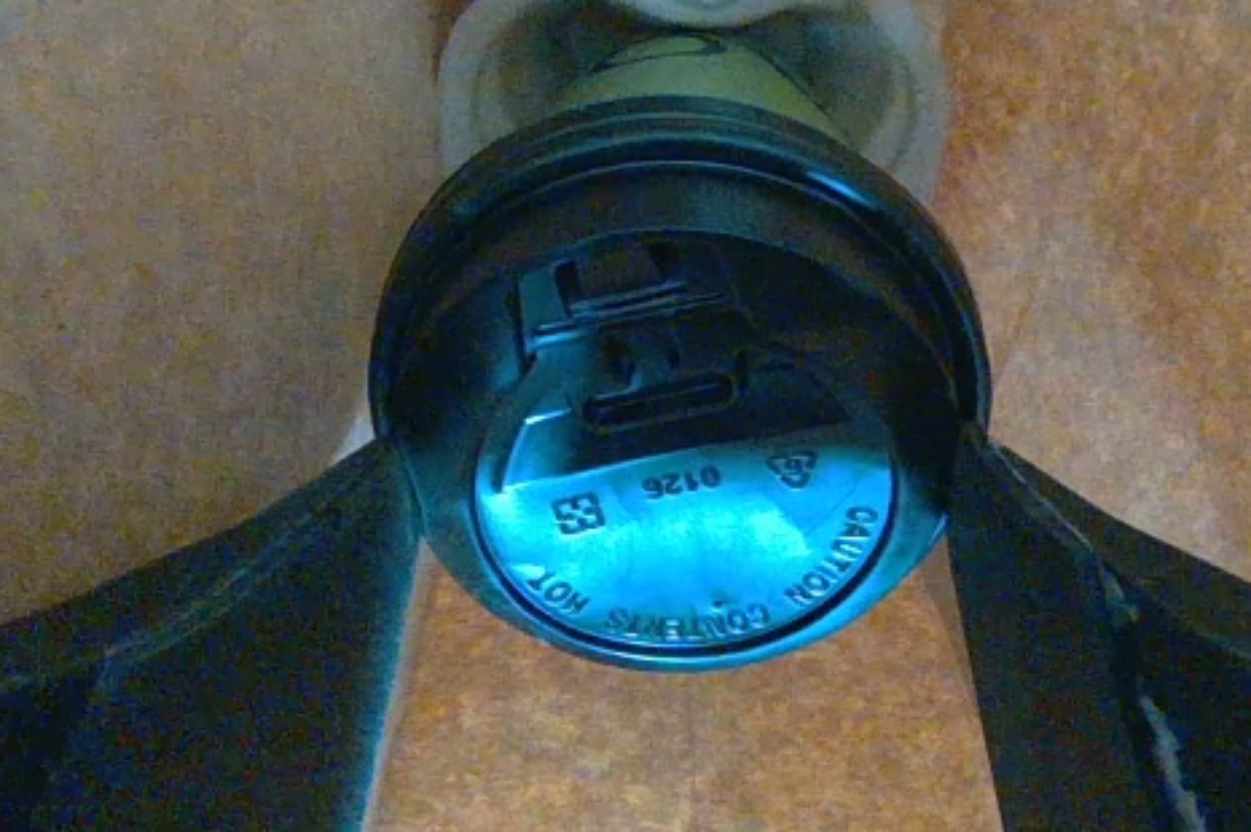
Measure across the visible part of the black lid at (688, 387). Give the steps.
True span ≈ 6.5 cm
Edge pixels: (396, 266), (946, 495)
Span in the image = √((946 − 396)² + (495 − 266)²) = 596 px
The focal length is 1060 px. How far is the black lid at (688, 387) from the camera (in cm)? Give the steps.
Depth = focal length × true span / span in the image = 1060 × 6.5 / 596 = 11.6 cm
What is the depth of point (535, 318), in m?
0.11
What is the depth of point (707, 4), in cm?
18.0
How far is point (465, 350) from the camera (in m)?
0.11
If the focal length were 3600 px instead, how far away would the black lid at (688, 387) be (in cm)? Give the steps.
Depth = focal length × true span / span in the image = 3600 × 6.5 / 596 = 39.3 cm
